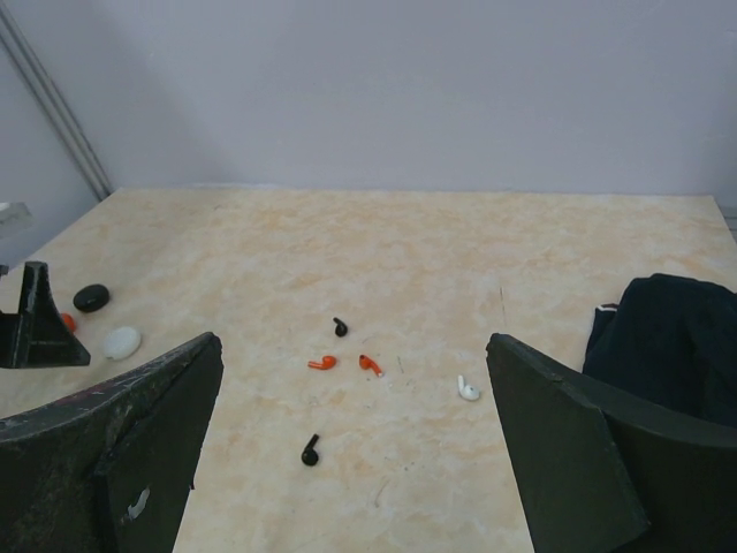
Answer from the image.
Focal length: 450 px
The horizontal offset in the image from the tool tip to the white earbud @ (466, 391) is 102 mm right.
